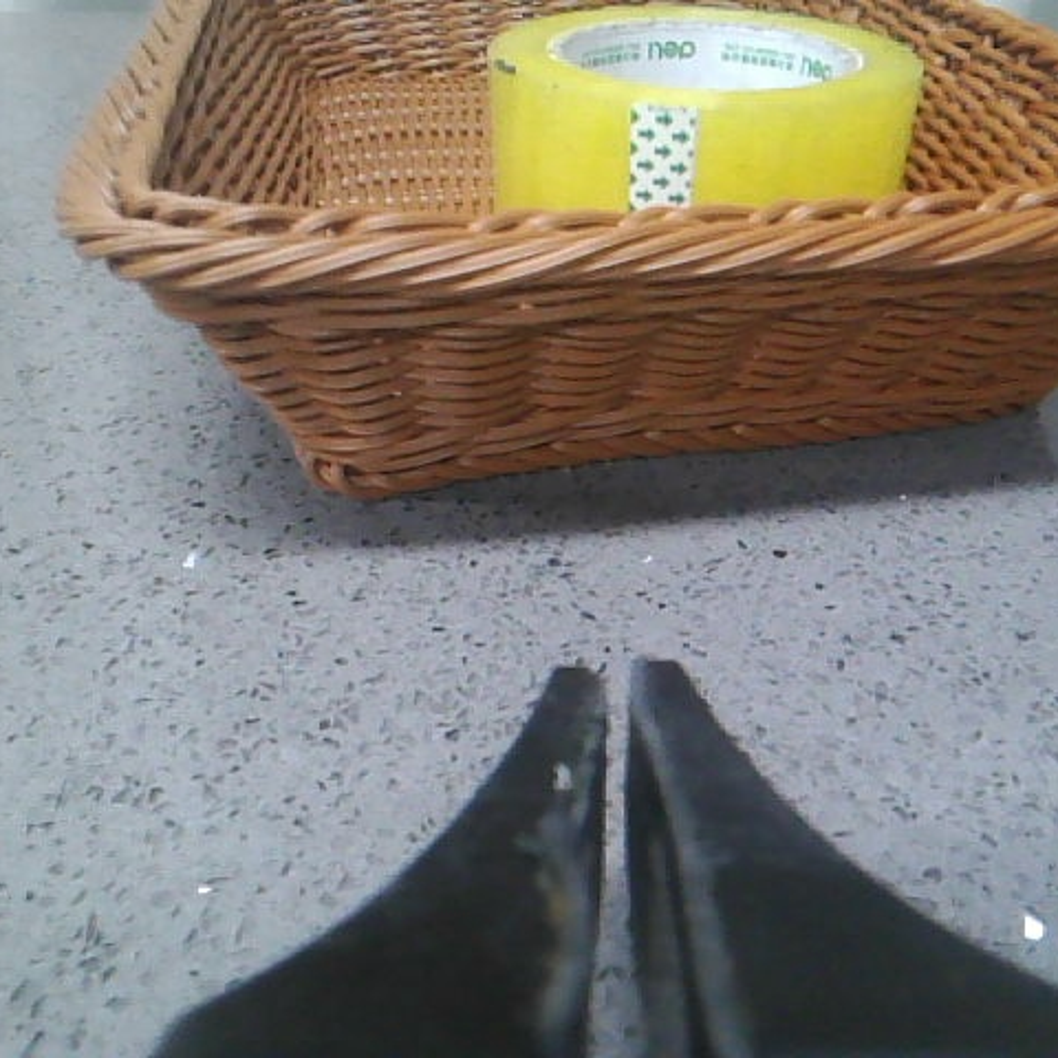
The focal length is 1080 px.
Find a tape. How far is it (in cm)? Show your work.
Position in the image: (706, 113)
Endpoints: (491, 114), (921, 97)
Span in pixels = √((921 - 491)² + (114 - 97)²) = 430 px
Physical span ≈ 10.6 cm
Distance from the camera = focal length × physical span / span in pixels = 1080 × 10.6 / 430 = 26.6 cm
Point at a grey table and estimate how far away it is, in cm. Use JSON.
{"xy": [109, 772], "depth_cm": 16.4}
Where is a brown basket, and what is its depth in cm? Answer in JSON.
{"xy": [657, 331], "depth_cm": 19.6}
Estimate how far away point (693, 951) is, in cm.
6.2
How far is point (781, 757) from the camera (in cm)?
17.2
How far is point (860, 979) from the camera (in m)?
0.058
